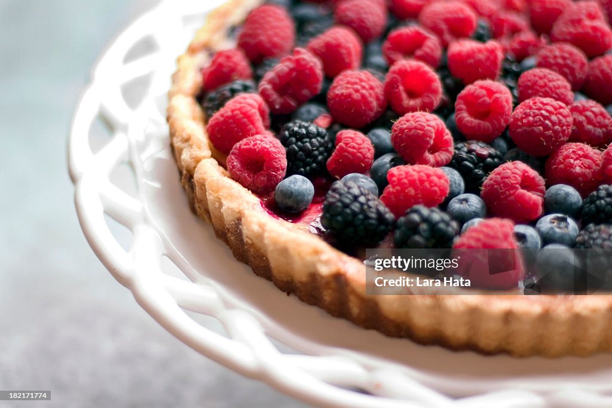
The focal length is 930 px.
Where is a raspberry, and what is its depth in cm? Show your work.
Position in the image: (414, 187)
Endpoints: (381, 196), (448, 180)
Size in pixels = sqrt((448 - 381)^2 + (196 - 180)^2) = 69 px
Real size ≈ 2.1 cm
Distance = focal length * real size / size in pixels = 930 * 2.1 / 69 = 28.3 cm
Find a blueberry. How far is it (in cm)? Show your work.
Position in the image: (559, 269)
Endpoints: (540, 249), (580, 291)
Size in pixels = sqrt((580 - 540)^2 + (291 - 249)^2) = 58 px
Real size ≈ 1.7 cm
Distance = focal length * real size / size in pixels = 930 * 1.7 / 58 = 27.3 cm
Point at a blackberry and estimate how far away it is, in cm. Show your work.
Position in the image: (355, 214)
Endpoints: (325, 197), (386, 233)
Size in pixels = sqrt((386 - 325)^2 + (233 - 197)^2) = 71 px
Real size ≈ 2.2 cm
Distance = focal length * real size / size in pixels = 930 * 2.2 / 71 = 28.8 cm
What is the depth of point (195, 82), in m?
0.353
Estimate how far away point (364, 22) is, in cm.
36.7
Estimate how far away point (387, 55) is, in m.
0.352
